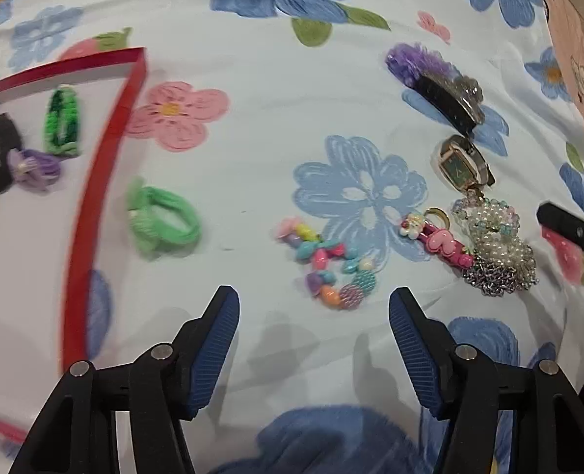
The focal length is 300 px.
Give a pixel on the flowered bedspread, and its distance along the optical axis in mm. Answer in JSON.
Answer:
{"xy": [279, 98], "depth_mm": 230}

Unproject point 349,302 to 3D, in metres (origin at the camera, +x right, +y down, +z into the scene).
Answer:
(0.031, 0.036, 0.162)

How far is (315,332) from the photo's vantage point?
156 millimetres

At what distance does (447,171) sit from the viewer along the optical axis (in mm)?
239

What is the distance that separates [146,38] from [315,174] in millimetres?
225

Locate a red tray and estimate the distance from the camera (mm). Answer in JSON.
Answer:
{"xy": [83, 206], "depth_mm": 134}

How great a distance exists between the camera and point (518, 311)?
0.601 feet

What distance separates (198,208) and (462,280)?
0.615 feet

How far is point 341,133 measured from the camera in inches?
8.94

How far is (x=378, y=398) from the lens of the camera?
0.455 ft

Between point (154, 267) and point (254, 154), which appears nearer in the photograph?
point (154, 267)

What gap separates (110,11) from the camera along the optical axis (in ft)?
0.763

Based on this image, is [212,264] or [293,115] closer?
[212,264]

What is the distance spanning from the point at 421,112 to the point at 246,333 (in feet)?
0.846

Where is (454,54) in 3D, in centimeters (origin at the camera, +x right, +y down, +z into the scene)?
(26.8, -30.3, 38.4)

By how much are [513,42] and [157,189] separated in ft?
2.248

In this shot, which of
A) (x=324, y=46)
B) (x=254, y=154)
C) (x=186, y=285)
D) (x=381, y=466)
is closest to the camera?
(x=381, y=466)

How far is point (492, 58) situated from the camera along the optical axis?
420mm

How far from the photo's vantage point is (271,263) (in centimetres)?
17.1
